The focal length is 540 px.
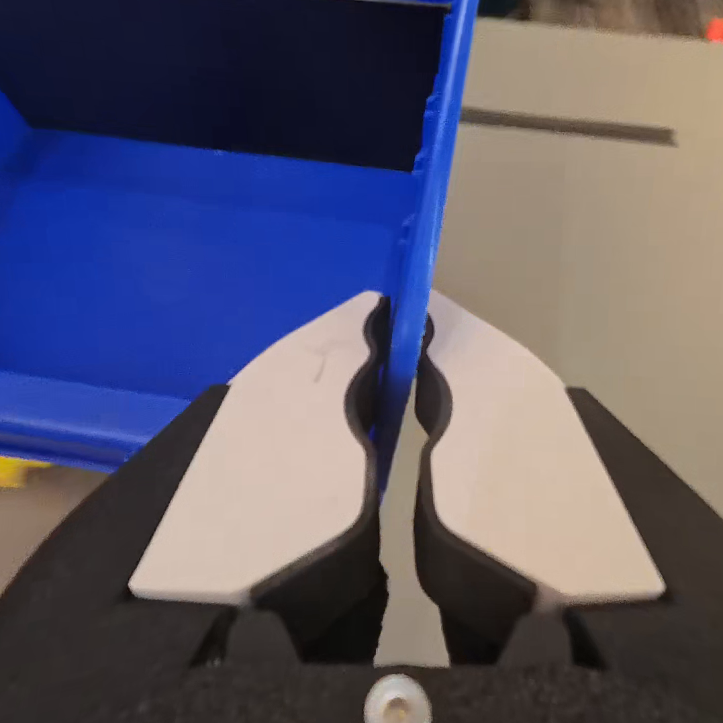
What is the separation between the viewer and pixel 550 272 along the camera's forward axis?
15.83 inches

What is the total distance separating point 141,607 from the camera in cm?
6.5

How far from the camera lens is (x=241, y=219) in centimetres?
22.8

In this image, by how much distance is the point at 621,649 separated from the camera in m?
0.057

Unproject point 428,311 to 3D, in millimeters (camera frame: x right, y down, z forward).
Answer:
(15, -11, 114)

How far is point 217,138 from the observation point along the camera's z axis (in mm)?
238

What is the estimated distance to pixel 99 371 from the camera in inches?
8.11

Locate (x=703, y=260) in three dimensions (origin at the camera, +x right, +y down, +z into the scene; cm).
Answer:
(27.1, -8.2, 39.9)

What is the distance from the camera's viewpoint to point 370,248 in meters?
0.218

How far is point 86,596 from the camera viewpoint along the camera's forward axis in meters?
0.066

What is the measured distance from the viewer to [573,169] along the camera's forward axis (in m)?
0.454

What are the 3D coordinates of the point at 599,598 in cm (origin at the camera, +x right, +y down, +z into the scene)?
(2.8, 2.7, 6.2)
